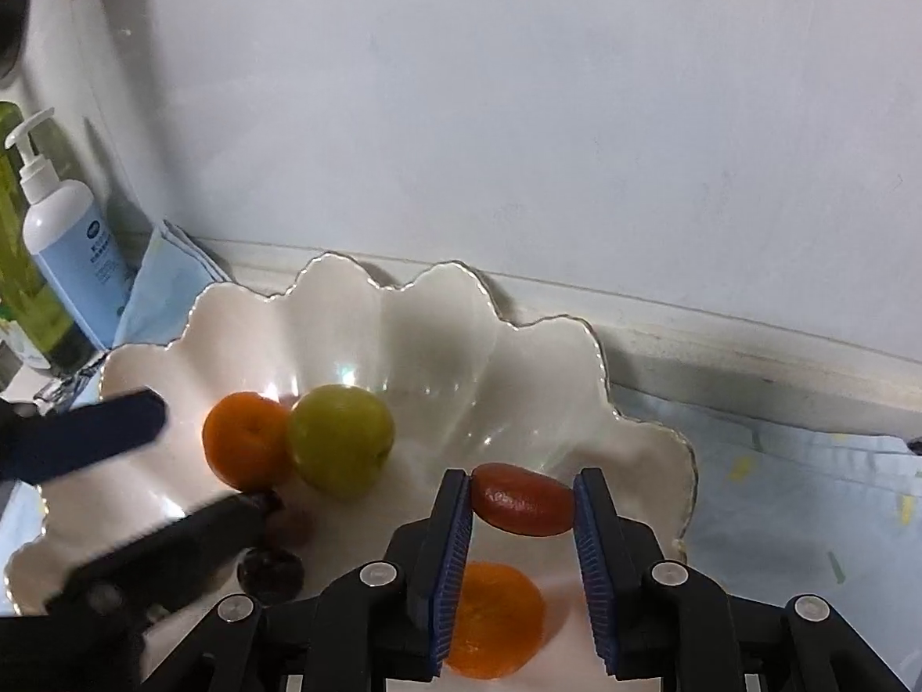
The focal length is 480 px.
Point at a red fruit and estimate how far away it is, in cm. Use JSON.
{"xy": [521, 499], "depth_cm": 11.4}
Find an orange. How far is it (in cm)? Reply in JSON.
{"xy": [495, 620], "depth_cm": 13.9}
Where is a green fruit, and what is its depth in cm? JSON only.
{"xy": [341, 437], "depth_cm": 17.9}
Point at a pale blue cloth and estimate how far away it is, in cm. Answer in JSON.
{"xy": [828, 518], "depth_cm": 18.5}
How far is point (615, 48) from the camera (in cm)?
13.1
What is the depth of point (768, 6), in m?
0.105
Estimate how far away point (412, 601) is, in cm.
7.4
